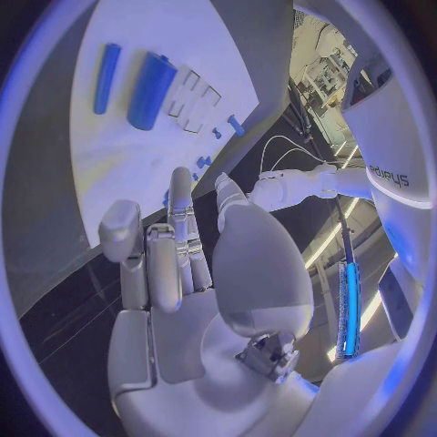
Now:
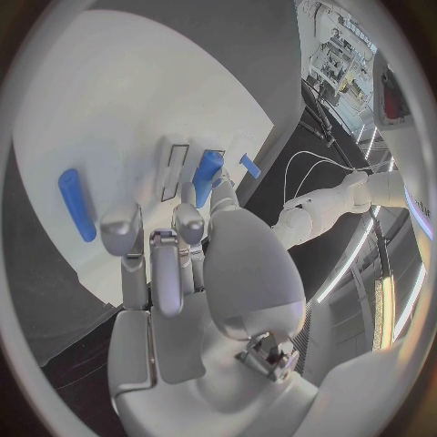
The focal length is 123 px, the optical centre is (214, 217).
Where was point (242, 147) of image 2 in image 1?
[231, 107]
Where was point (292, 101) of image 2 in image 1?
[278, 89]
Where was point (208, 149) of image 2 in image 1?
[211, 87]
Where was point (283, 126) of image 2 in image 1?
[268, 110]
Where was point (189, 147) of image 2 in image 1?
[200, 78]
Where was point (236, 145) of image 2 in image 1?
[227, 102]
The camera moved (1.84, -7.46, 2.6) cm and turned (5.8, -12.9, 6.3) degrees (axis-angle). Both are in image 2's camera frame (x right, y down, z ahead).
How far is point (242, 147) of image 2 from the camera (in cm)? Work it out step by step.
Same point in image 1: (231, 107)
Lens distortion: too large to triangulate
Depth by eye ≈ 21.3 cm
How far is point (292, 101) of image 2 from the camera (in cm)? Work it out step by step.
Same point in image 1: (278, 89)
Lens distortion: too large to triangulate
Depth by eye ≈ 24.9 cm
